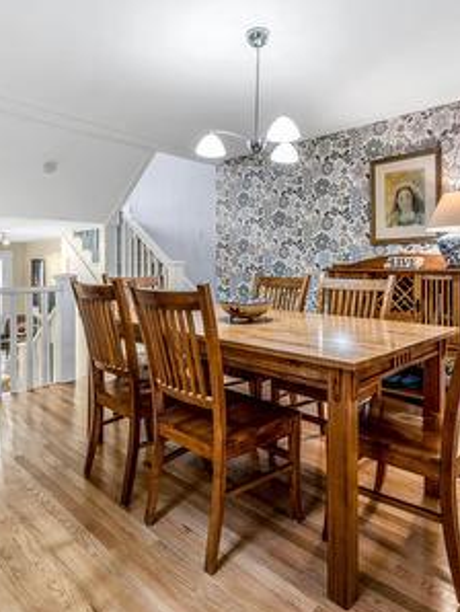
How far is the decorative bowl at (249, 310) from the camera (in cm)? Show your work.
Endpoints: (222, 308), (271, 308)
True size: about 23.3 cm
Size in pixels = 271 - 222 = 49 px
Focal length: about 450 px
Distance = focal length * true size / size in pixels = 450 * 23.3 / 49 = 214.0 cm
